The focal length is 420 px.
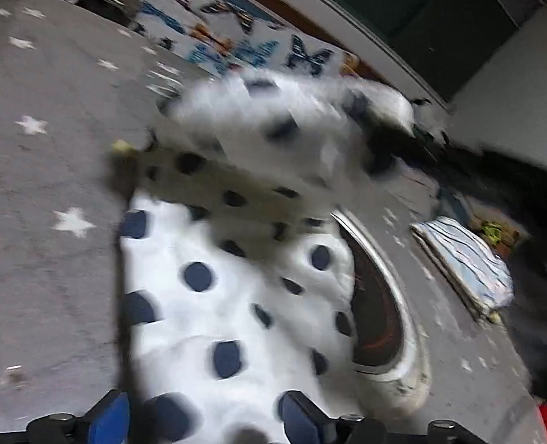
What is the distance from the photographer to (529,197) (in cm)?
21.1

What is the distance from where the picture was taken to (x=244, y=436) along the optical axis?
0.531 feet

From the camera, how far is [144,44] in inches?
20.99

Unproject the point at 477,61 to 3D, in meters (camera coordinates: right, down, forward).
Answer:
(1.647, -1.334, 2.902)

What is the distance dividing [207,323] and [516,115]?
296.7 centimetres

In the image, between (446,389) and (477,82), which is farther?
(477,82)

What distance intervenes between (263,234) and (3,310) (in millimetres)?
190

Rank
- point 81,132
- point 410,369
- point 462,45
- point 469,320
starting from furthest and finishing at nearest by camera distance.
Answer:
point 462,45 > point 469,320 > point 410,369 > point 81,132

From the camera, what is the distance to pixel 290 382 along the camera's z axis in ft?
0.69

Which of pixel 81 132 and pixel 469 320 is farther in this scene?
pixel 469 320

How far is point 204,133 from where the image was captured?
251 millimetres

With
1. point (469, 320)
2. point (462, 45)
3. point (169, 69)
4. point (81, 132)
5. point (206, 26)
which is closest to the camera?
point (81, 132)

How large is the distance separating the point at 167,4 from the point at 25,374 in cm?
182.7

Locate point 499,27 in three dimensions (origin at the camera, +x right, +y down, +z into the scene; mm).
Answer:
(1823, -1603, 2716)

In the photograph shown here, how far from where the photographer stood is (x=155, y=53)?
1.728 feet

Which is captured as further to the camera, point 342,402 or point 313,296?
point 313,296

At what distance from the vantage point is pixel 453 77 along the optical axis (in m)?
2.99

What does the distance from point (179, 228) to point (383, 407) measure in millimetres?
204

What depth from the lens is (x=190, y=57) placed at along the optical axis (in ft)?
5.35

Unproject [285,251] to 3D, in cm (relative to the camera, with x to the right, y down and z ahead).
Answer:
(0.9, 2.2, 31.6)

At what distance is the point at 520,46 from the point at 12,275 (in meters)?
3.53

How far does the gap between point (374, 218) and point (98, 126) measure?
1.333 feet

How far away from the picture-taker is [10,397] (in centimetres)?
13.0
